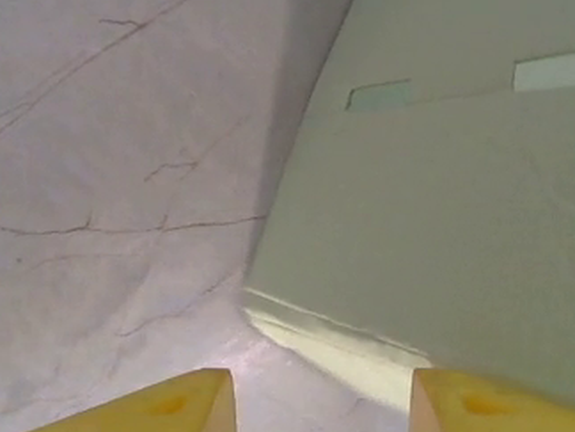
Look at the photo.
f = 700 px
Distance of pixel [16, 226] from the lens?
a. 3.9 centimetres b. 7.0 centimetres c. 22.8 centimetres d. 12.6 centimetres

d

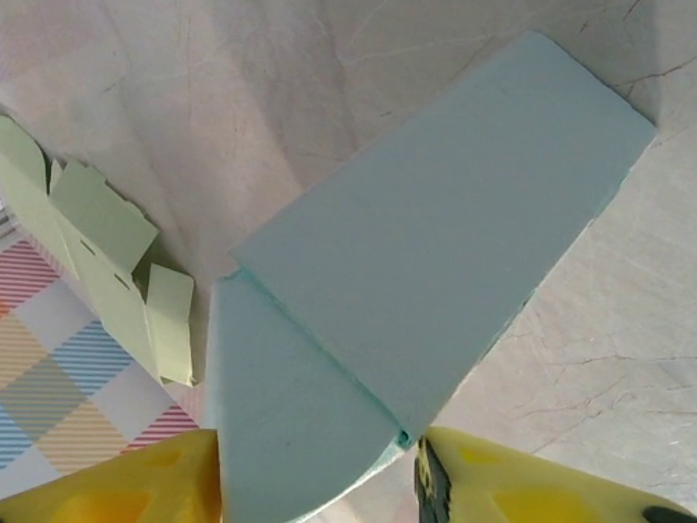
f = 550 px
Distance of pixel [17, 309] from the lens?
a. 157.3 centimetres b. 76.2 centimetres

b

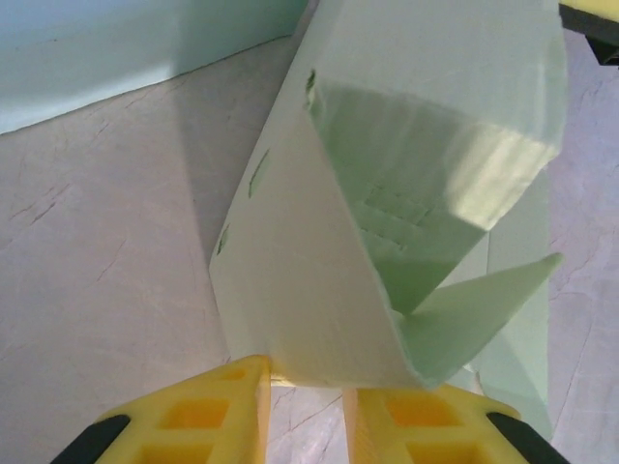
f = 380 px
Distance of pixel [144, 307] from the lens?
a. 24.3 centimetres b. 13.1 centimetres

b

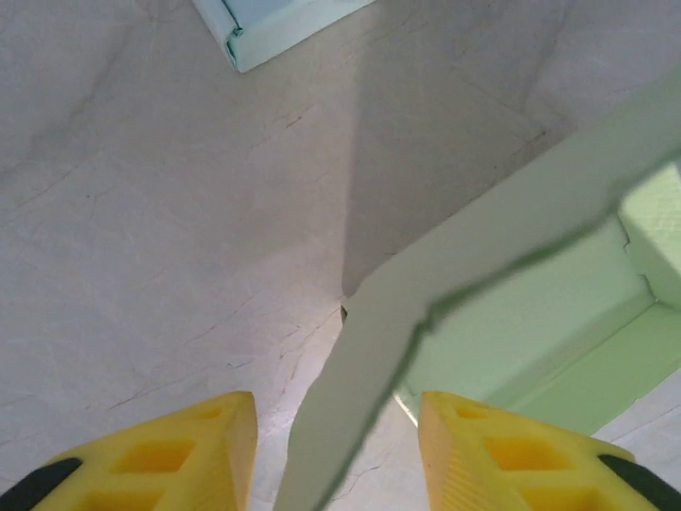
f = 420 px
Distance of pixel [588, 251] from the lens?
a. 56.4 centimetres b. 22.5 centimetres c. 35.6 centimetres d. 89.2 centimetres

b

